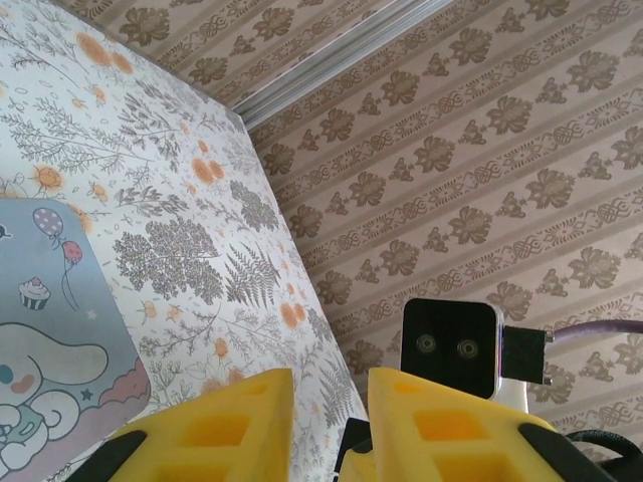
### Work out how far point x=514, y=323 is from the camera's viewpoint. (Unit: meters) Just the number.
0.641

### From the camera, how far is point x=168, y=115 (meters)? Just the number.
0.522

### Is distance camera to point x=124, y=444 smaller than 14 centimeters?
yes

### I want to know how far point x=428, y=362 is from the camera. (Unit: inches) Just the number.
6.9

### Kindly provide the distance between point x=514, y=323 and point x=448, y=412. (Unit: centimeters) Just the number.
64.8

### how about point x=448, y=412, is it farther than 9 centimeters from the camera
no

